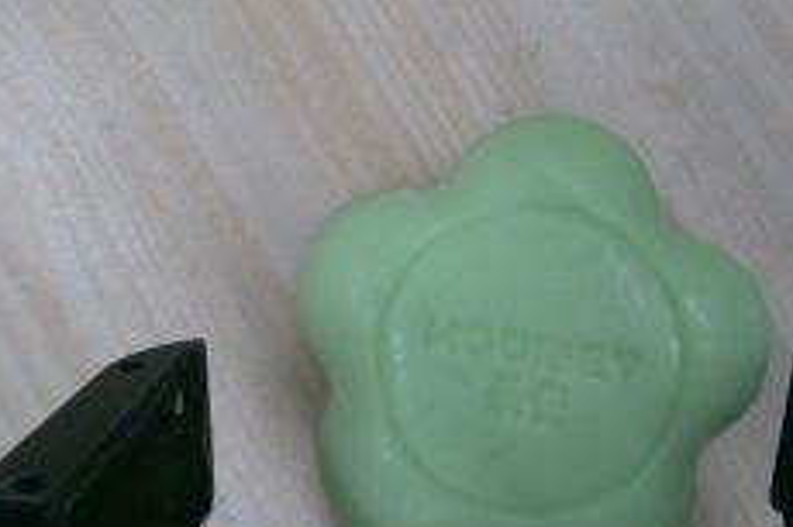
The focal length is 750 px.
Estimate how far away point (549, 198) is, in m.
0.098
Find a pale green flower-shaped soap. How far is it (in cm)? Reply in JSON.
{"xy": [539, 335], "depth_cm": 9.6}
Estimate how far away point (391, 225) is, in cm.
10.0
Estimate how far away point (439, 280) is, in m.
0.097
